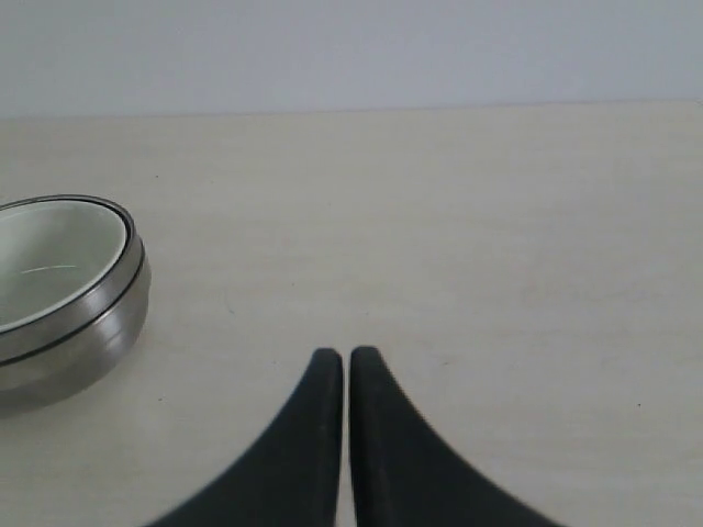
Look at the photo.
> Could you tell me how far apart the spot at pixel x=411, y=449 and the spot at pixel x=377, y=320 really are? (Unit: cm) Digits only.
29.4
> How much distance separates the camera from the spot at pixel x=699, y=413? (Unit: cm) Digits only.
29.9
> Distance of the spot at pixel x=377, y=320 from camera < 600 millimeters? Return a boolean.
true
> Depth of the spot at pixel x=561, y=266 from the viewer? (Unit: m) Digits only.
0.406
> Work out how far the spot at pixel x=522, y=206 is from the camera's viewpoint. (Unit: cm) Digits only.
47.3
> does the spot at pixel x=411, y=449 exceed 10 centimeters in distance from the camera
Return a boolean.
false
